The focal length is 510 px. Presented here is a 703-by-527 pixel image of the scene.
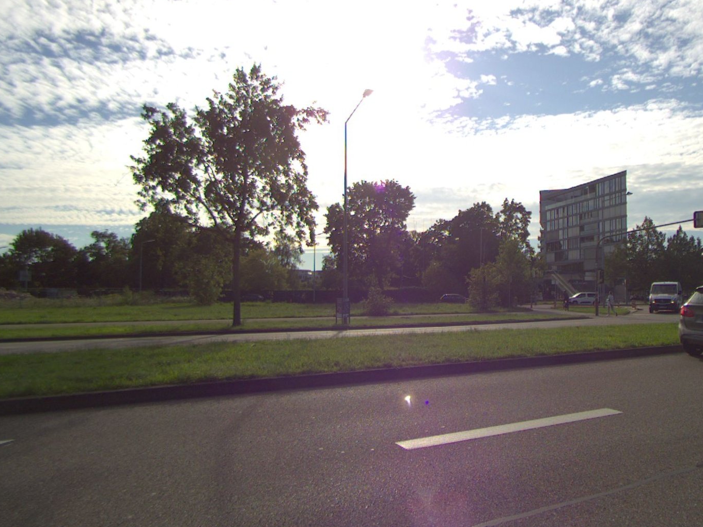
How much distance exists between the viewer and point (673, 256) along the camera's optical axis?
2924 inches

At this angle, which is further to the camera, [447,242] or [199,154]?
[447,242]

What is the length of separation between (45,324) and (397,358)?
62.7 ft

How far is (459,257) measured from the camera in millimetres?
77520

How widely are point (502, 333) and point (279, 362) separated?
6290 mm

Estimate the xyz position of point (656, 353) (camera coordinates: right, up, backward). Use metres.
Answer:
(6.48, -1.83, -10.18)

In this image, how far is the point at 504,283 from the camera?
136ft

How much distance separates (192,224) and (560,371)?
748 inches

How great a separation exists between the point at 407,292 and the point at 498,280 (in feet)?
117

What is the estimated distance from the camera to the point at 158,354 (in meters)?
8.44

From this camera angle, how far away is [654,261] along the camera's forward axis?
241 ft

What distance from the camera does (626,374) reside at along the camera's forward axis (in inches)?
310

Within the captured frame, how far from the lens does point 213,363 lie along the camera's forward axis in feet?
25.3

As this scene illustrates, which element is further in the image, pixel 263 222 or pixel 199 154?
pixel 263 222

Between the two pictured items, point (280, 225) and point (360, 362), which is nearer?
point (360, 362)

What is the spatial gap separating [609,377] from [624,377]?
0.26 m

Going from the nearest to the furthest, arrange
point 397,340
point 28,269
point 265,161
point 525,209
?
point 397,340, point 265,161, point 525,209, point 28,269

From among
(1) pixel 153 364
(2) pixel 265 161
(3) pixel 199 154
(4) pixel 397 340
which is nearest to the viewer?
(1) pixel 153 364

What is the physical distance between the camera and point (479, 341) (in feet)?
33.9

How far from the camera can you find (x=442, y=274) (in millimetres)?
78522

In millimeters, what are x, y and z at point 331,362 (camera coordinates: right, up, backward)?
(-304, -1512, -8123)

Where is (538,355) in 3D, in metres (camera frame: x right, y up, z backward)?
(3.52, -1.66, -9.24)

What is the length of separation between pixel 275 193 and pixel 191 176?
10.8 ft
